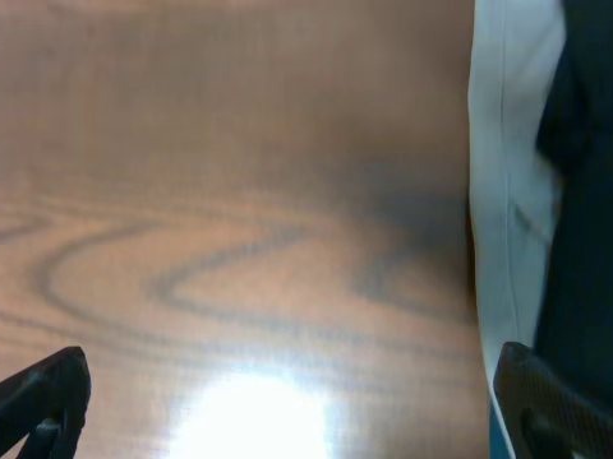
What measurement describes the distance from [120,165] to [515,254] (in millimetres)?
271

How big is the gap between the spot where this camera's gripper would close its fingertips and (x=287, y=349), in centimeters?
17.4

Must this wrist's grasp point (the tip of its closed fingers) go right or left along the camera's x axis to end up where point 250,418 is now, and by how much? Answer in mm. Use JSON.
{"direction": "left", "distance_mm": 31}

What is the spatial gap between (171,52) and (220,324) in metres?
0.21

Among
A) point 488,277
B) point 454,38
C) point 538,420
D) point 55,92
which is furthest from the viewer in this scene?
point 55,92

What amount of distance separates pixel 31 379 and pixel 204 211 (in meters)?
0.22

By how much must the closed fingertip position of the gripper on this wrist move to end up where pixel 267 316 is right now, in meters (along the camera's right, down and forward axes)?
(-0.021, 0.022, 0.174)

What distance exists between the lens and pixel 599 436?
0.219ft

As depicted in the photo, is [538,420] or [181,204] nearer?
[538,420]

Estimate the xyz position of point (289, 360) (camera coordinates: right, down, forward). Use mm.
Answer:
(-11, 83, 262)

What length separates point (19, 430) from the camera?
71 millimetres

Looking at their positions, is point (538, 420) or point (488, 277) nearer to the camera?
point (538, 420)

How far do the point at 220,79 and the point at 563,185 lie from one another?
235 millimetres

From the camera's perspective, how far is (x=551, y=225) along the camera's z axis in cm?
22.6

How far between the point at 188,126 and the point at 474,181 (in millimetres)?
201

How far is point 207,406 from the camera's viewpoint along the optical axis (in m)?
0.26

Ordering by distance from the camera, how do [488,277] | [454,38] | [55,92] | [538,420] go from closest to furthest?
[538,420]
[488,277]
[454,38]
[55,92]

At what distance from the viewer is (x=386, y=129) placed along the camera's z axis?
283 mm

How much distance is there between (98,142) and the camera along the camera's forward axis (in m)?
0.31

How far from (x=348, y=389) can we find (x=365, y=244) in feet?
0.30

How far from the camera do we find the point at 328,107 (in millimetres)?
292

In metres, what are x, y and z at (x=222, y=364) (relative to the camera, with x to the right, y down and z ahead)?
(-0.055, 0.087, 0.267)

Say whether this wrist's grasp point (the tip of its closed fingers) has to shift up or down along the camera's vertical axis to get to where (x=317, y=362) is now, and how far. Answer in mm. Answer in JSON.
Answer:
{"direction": "down", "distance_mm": 49}

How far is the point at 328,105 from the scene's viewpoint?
11.50 inches

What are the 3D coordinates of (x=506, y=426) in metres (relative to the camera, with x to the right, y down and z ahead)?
(0.044, 0.044, 0.094)

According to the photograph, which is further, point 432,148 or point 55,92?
point 55,92

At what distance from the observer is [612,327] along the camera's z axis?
0.20m
